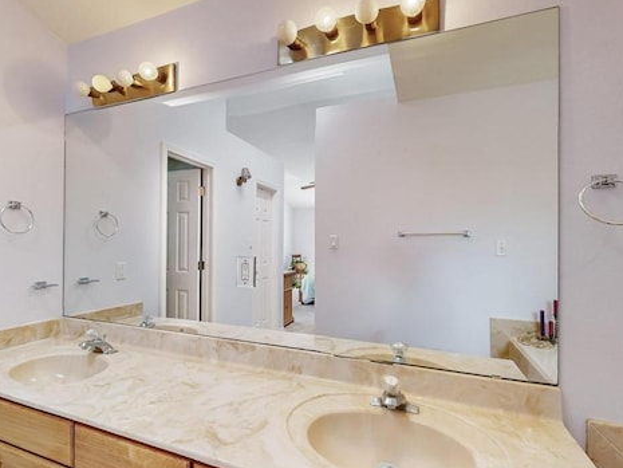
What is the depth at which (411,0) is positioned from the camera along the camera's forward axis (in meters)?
1.14

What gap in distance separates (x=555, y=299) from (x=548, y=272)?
0.26 ft

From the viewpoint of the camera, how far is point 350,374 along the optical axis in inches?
49.4

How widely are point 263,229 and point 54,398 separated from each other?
3.19ft

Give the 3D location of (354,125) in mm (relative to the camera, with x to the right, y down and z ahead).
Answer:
(161, -416, 1382)

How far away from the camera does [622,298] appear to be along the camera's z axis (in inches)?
39.3

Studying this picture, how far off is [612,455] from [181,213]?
1816 millimetres

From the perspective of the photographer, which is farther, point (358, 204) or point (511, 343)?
point (358, 204)

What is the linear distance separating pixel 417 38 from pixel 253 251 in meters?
1.05

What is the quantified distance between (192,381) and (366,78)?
1284 mm

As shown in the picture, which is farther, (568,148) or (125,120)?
(125,120)

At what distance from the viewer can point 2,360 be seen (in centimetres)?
144

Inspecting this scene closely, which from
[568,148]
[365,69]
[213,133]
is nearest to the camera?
[568,148]

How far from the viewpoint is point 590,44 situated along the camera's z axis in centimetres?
104

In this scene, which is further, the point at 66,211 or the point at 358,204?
the point at 66,211

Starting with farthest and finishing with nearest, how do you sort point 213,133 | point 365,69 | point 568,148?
point 213,133 → point 365,69 → point 568,148

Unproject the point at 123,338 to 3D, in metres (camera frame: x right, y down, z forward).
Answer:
(-0.92, 0.51, 1.68)

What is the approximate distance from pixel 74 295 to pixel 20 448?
0.88m

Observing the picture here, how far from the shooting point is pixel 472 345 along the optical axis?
3.96ft

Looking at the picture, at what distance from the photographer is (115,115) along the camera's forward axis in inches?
71.9

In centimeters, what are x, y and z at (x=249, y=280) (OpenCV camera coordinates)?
(-29, 22, 163)

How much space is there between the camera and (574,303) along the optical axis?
41.0 inches

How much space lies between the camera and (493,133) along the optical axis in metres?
1.21
